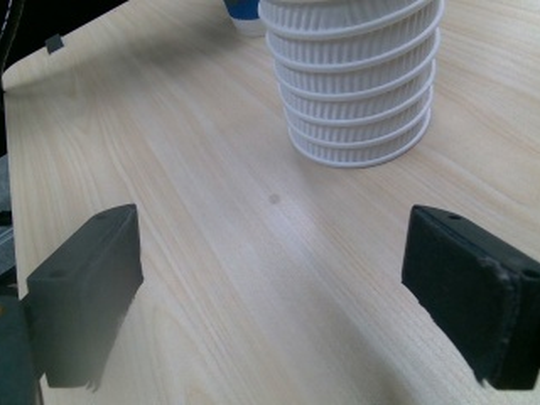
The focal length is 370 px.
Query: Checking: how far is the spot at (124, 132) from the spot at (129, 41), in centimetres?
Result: 16.0 centimetres.
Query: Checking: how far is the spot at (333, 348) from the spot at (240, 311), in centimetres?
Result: 4.2 centimetres.
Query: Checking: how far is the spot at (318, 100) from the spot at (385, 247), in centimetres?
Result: 7.2 centimetres.
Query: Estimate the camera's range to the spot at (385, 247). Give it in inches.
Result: 6.6 inches.
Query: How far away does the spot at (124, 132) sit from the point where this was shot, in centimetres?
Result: 27.3 centimetres.
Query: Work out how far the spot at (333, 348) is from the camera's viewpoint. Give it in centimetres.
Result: 14.5 centimetres.
